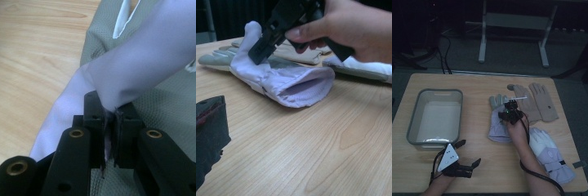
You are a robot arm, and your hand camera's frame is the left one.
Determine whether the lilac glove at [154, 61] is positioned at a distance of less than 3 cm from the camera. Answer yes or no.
No

